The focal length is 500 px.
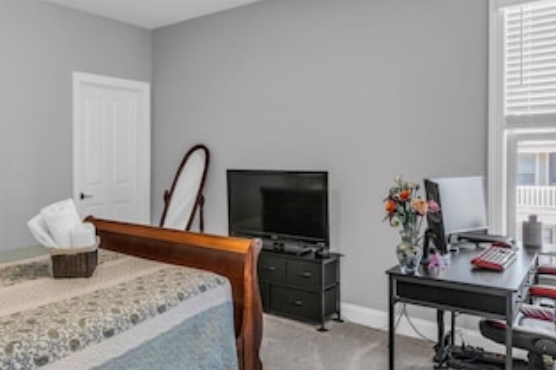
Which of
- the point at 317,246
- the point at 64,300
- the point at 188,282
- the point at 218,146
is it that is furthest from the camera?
the point at 218,146

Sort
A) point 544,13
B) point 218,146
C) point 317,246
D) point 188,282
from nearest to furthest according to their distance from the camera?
1. point 188,282
2. point 544,13
3. point 317,246
4. point 218,146

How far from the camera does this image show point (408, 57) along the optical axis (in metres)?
3.81

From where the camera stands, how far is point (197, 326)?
240 cm

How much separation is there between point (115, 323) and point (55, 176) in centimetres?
269

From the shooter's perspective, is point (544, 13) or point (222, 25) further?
point (222, 25)

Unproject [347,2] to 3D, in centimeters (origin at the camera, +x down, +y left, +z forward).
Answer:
(-146, -52, 402)

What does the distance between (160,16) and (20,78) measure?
1527 mm

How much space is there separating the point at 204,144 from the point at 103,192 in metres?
1.12

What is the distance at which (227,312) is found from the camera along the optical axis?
2.62 metres

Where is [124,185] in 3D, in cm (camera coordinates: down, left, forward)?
(0, 162, 499)

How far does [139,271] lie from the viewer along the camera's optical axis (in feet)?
8.66

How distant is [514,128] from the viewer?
3497 mm

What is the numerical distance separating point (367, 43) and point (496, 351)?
7.62ft

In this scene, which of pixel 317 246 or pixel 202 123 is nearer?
pixel 317 246

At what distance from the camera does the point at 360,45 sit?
400 cm

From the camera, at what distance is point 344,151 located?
4.13 metres

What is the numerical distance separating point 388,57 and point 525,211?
1401mm

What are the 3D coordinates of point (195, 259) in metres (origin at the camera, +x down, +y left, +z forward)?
(0.43, 0.49, 2.85)

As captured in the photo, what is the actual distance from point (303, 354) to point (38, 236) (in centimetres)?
193

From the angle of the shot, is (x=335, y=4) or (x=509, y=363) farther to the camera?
(x=335, y=4)

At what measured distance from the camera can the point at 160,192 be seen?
526cm

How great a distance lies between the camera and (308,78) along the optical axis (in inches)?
168
